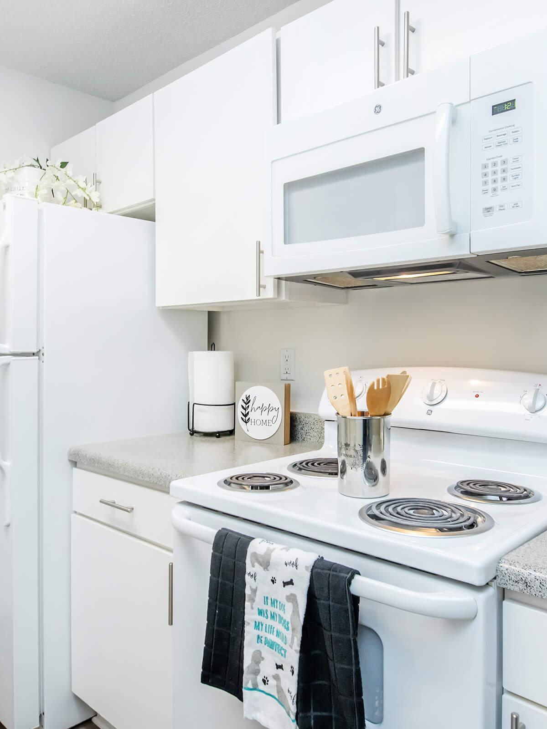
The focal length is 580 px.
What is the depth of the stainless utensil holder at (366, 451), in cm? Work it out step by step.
Edges: (363, 415), (363, 498)
Physical size ≈ 17.8 cm
Size in pixels = 498 - 415 = 83 px
Distance = focal length × physical size / size in pixels = 580 × 17.8 / 83 = 124.4 cm
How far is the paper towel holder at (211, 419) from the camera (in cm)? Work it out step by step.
Edges: (188, 419), (234, 419)
Physical size ≈ 17.3 cm
Size in pixels = 234 - 188 = 46 px
Distance = focal length × physical size / size in pixels = 580 × 17.3 / 46 = 218.1 cm
